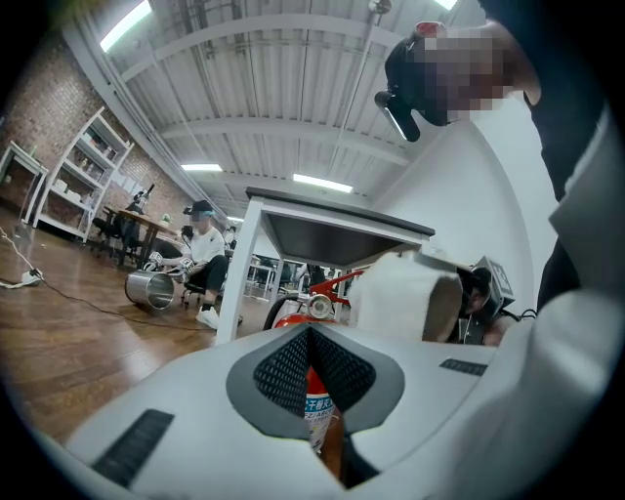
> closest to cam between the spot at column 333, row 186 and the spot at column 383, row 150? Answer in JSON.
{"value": "spot at column 383, row 150"}
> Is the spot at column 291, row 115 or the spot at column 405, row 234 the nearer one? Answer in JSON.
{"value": "spot at column 405, row 234"}
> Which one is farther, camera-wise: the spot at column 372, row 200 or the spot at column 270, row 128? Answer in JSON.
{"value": "spot at column 372, row 200"}
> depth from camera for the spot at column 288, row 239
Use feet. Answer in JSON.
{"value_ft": 3.3}
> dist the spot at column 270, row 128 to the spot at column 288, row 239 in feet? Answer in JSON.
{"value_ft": 7.4}
